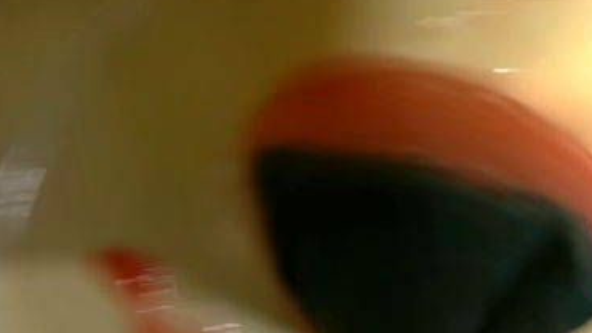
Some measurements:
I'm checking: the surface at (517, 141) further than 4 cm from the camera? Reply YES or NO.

YES

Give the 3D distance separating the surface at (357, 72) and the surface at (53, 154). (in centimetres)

around 5 cm

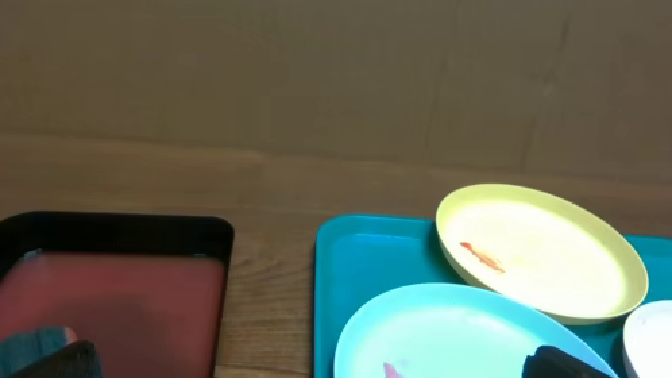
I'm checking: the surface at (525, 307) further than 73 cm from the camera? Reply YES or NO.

NO

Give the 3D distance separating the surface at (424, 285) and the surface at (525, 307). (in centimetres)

around 8 cm

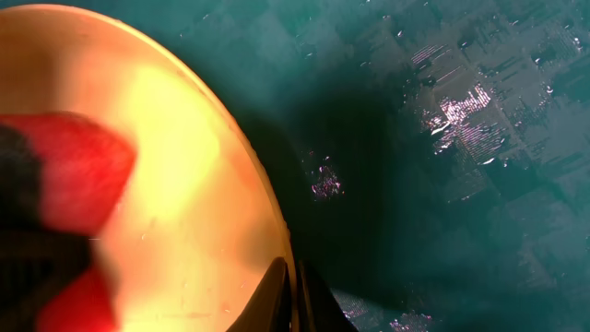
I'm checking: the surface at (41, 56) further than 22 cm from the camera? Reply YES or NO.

NO

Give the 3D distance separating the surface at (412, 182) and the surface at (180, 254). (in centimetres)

around 8 cm

